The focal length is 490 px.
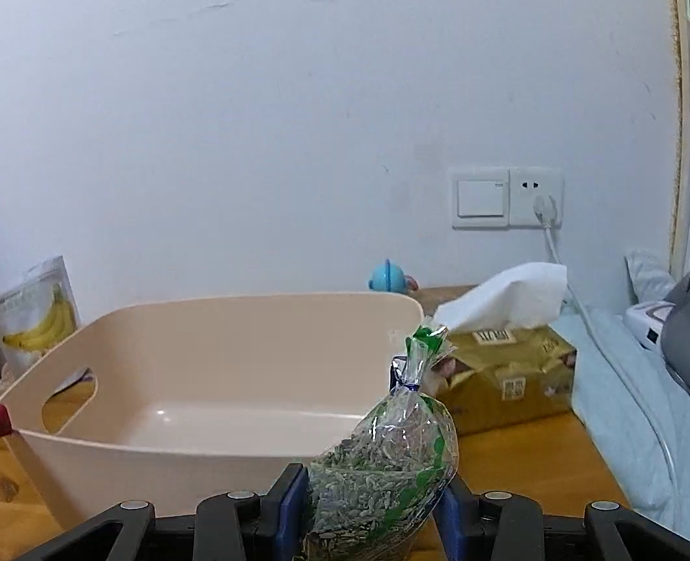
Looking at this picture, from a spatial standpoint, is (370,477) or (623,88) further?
(623,88)

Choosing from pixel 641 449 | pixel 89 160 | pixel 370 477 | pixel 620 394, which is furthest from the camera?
pixel 89 160

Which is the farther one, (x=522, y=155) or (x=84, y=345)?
(x=522, y=155)

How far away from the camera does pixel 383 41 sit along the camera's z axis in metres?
0.614

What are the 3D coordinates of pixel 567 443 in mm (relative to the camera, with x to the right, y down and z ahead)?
(184, 131, 357)

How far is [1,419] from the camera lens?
0.233 metres

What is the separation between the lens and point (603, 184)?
673 mm

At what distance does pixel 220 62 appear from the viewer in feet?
2.039

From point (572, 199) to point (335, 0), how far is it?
45.0 centimetres

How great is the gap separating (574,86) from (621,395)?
0.465m

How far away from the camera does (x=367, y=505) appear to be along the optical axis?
109 millimetres

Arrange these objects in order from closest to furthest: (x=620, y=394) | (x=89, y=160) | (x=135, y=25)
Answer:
(x=620, y=394)
(x=135, y=25)
(x=89, y=160)

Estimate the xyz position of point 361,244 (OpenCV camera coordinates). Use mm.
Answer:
(24, -53, 711)

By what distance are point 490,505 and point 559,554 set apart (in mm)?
18

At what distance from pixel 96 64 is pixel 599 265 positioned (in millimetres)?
840

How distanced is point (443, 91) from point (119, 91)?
1.513ft

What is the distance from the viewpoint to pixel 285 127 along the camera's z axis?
2.149ft

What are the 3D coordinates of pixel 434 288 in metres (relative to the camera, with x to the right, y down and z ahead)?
(0.130, 0.011, 0.711)

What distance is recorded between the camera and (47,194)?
2.213 feet

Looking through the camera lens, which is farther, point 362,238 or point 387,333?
point 362,238

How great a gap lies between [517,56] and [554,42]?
65 millimetres

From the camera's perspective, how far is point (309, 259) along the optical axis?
28.26 inches

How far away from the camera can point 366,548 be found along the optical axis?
0.108m
